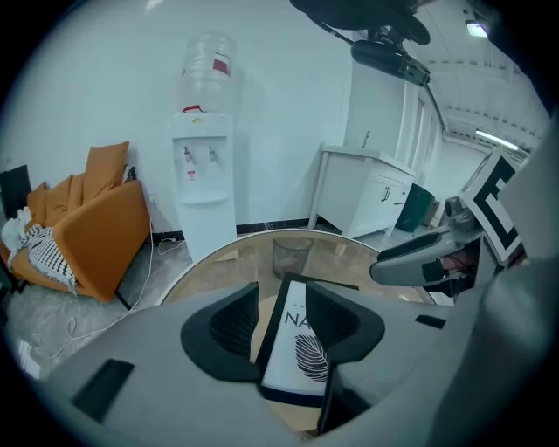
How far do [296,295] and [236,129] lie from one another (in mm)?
961

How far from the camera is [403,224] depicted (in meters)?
1.567

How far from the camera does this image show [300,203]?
47.95 inches

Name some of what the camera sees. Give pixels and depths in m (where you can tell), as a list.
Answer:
- white cabinet (367, 193): 0.785 m
- water dispenser (205, 167)
- wire basket (290, 256)
- orange sofa (97, 228)

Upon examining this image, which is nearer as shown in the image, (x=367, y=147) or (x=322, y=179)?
(x=322, y=179)

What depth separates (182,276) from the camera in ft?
0.675

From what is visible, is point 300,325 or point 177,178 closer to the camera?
point 300,325

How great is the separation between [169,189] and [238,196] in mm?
506

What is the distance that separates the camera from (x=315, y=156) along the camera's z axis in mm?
1036

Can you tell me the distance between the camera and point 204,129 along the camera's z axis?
446mm

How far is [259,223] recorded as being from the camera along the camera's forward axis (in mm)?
1149

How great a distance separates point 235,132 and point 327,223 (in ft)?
4.024

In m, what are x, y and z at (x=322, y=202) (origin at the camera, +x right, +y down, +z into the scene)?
(0.354, -0.193, 1.137)

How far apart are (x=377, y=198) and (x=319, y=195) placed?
486 millimetres

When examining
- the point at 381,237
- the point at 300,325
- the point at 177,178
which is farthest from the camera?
the point at 381,237

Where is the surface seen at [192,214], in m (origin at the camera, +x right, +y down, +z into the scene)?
(-0.456, -0.048, 0.593)

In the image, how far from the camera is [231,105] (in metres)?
0.638

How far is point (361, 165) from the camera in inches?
28.97
